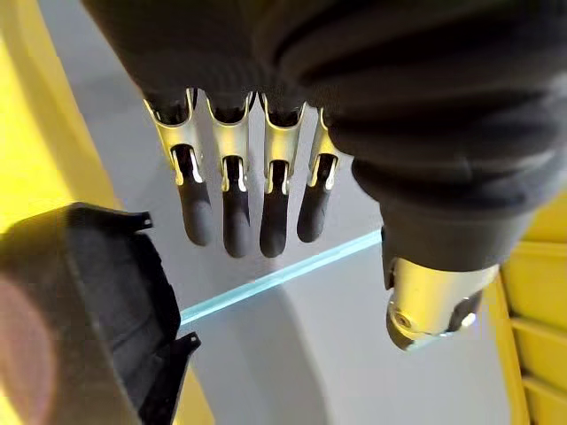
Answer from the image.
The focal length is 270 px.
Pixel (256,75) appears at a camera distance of 64mm.
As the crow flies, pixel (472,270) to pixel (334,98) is 54mm.
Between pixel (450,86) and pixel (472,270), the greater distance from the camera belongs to pixel (472,270).
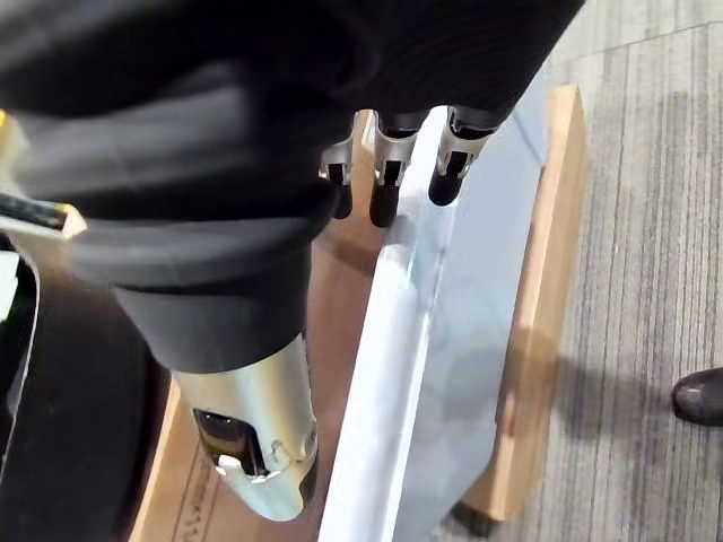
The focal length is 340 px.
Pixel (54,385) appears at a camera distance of 139mm.
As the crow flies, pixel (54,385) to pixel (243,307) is 139mm.
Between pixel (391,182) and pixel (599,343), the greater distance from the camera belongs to pixel (599,343).
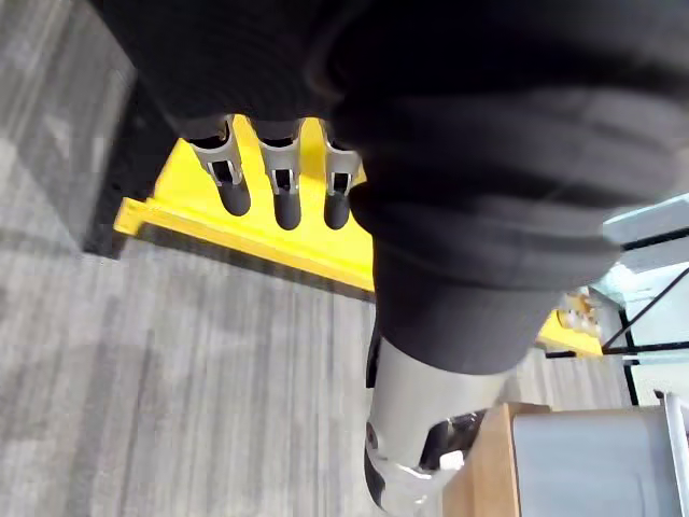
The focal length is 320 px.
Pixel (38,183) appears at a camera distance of 457mm.
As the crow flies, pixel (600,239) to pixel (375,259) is 42mm.
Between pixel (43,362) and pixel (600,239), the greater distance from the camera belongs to pixel (43,362).
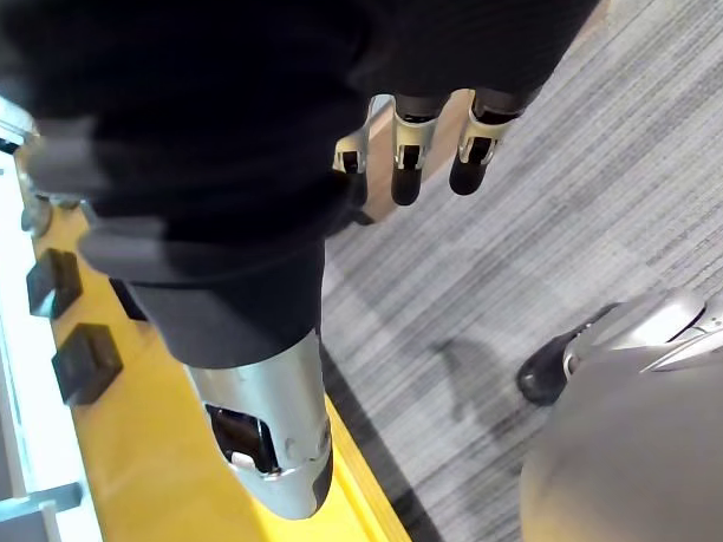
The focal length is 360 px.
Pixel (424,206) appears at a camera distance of 702mm.
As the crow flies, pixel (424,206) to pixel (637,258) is 345mm.
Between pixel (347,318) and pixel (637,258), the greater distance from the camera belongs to pixel (347,318).
